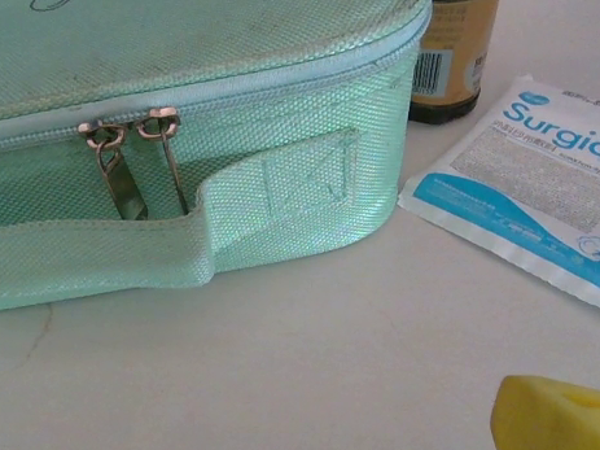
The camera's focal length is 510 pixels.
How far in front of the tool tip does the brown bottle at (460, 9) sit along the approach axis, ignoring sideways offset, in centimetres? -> ~14.5 centimetres.
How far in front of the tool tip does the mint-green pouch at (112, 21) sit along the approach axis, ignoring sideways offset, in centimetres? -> ~11.5 centimetres.
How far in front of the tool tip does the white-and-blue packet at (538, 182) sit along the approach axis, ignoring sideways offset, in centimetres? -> ~11.8 centimetres.
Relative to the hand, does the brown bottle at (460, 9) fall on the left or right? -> Right.
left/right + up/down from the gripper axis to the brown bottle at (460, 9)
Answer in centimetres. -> 8.9 centimetres to the right; 5.8 centimetres up.
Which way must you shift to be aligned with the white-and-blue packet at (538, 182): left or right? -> Right.
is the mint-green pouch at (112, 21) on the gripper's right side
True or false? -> False.
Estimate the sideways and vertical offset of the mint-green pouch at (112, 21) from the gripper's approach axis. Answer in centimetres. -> 4.2 centimetres to the left; 5.6 centimetres up.
